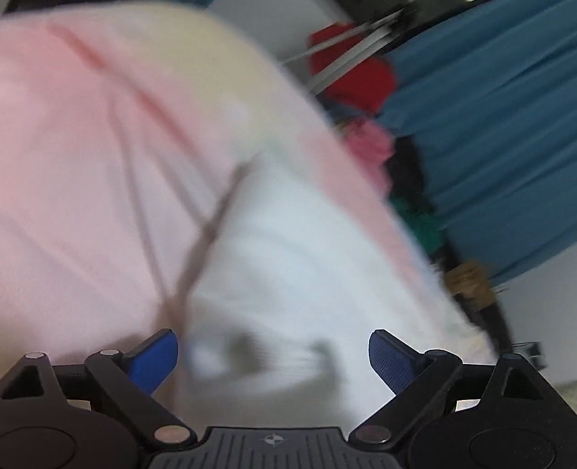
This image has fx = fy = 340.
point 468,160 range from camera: 187.0 centimeters
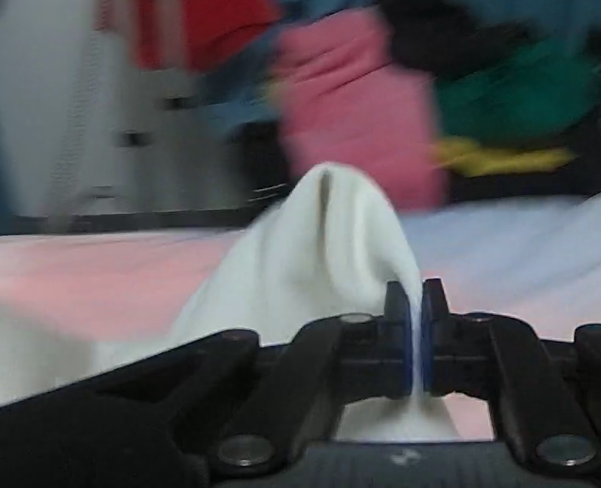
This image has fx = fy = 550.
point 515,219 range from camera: 43.6 centimeters
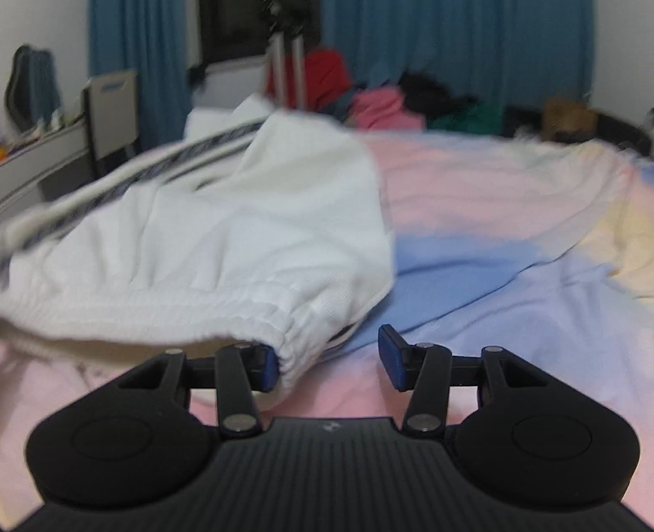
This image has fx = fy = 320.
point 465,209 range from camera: 36.6 centimeters
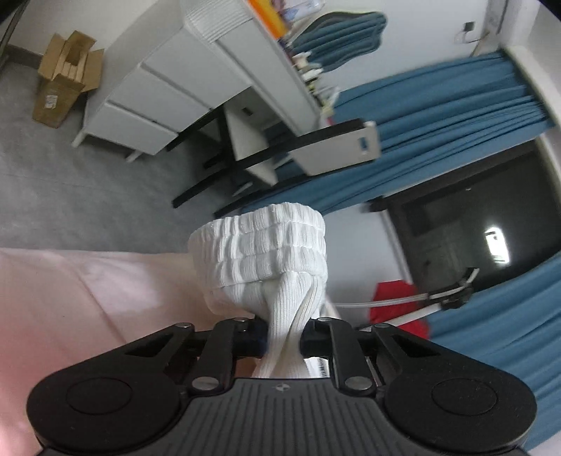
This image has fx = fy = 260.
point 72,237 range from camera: 62.4 centimeters
